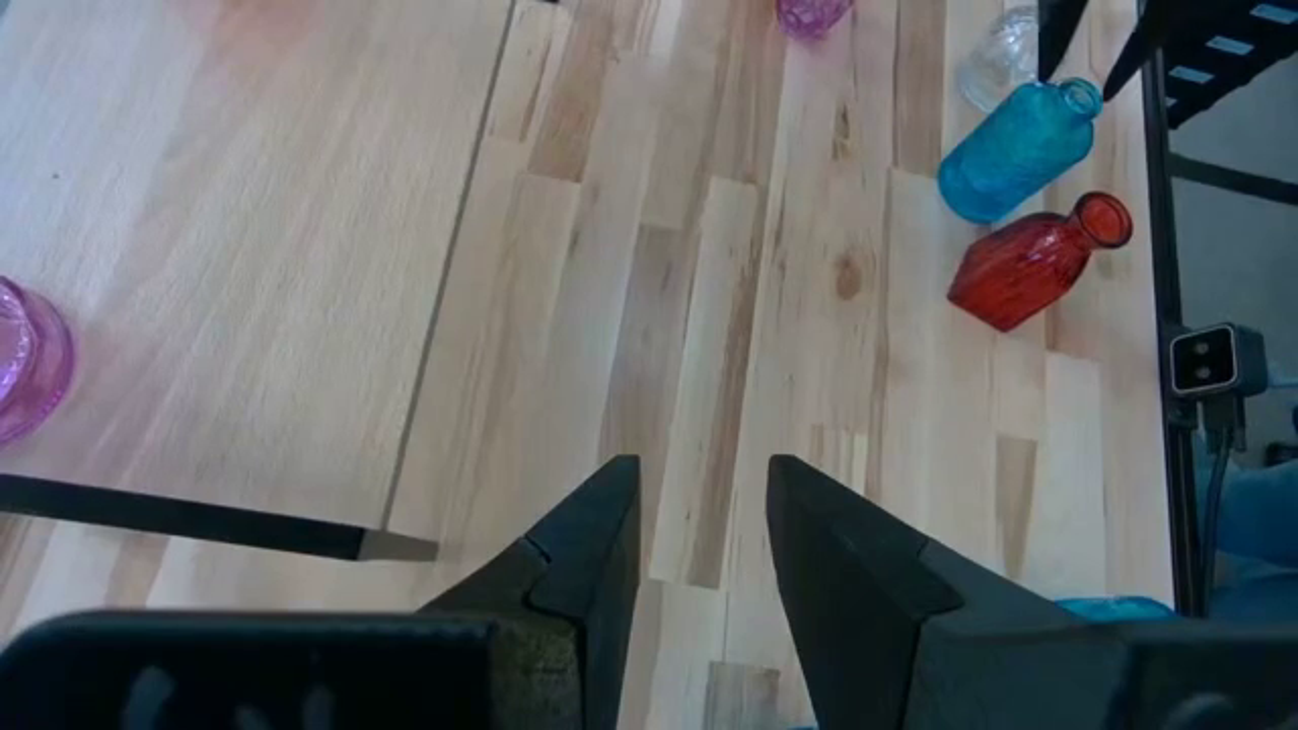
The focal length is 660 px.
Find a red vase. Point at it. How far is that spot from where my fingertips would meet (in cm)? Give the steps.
Where the fingertips would meet: pixel (714, 486), depth: about 11.0 cm
Red vase: pixel (1025, 262), depth: about 42.3 cm
Ahead = object depth - fingertip depth = 42.3 - 11.0 = 31.3 cm
Right of the fingertips: about 23.1 cm
Down from the fingertips: about -8.9 cm
Distance = sqrt(ahead^2 + right^2 + down^2) = sqrt(31.3^2 + 23.1^2 + (-8.9)^2) = 39.9 cm
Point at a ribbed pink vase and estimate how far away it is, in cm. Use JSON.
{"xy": [37, 357], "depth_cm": 22.4}
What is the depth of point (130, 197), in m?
0.26
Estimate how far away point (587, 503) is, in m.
0.09
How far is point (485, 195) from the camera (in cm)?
44.2
